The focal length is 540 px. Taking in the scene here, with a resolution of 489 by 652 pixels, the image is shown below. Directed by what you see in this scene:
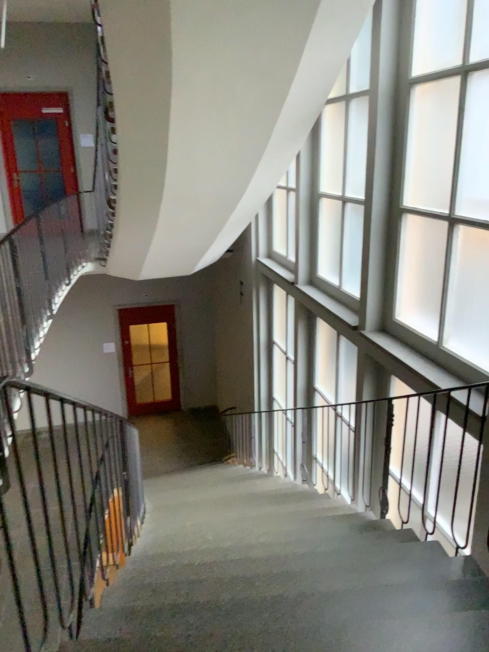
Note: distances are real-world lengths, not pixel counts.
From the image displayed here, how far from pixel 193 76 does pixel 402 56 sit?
147 cm

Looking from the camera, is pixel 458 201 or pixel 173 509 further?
pixel 173 509

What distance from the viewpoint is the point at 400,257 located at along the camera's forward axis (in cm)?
408

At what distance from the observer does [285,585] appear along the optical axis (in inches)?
87.9

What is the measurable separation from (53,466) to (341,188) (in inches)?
125

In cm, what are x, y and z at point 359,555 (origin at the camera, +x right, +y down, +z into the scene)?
(57, 115, 265)

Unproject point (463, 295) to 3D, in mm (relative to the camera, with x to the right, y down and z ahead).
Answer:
(1309, -139, 3223)

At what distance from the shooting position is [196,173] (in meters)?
4.53

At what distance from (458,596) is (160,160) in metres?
3.48

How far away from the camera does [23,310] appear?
378 centimetres

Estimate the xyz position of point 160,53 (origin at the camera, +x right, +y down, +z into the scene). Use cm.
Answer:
(-48, -152, 311)

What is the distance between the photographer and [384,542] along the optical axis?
288 centimetres

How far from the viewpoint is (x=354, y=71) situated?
3.76 metres

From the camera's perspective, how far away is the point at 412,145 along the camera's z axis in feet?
12.6

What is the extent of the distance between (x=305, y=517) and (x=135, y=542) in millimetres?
1218

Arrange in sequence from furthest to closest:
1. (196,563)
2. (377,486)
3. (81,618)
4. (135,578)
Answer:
(377,486) > (196,563) > (135,578) > (81,618)

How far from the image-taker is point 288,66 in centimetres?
335

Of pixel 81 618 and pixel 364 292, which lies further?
pixel 364 292

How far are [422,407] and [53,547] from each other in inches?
74.6

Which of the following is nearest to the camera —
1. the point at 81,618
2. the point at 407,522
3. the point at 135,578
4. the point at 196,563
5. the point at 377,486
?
the point at 81,618

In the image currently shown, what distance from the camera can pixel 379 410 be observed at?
3.67m

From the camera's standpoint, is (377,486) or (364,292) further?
(364,292)

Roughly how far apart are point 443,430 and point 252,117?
247cm
